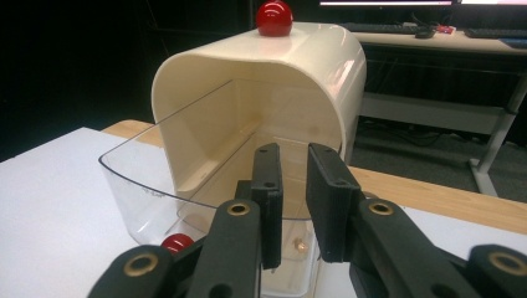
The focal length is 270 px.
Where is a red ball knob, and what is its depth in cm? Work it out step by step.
Position in the image: (274, 18)
Edges: (256, 18), (292, 18)
Span in pixels = 292 - 256 = 36 px
Physical span ≈ 2.5 cm
Distance = focal length · physical span / span in pixels = 270 · 2.5 / 36 = 18.8 cm
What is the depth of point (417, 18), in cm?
126.4
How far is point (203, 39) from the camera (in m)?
1.276
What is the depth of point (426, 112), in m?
1.474
